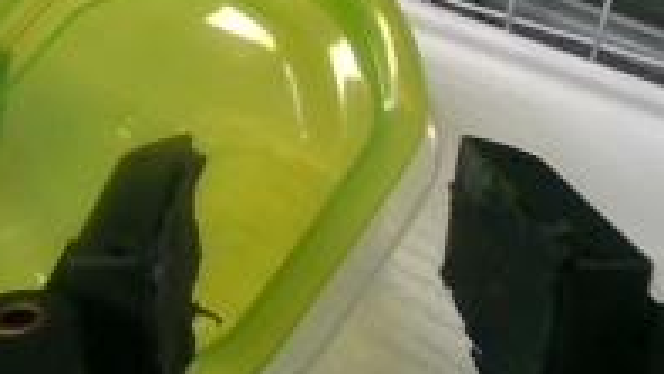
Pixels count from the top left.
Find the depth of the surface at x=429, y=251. 186 millimeters
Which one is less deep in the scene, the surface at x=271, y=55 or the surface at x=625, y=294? The surface at x=625, y=294
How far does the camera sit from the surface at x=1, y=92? 151 millimeters
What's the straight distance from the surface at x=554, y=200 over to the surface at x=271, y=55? 76 millimeters
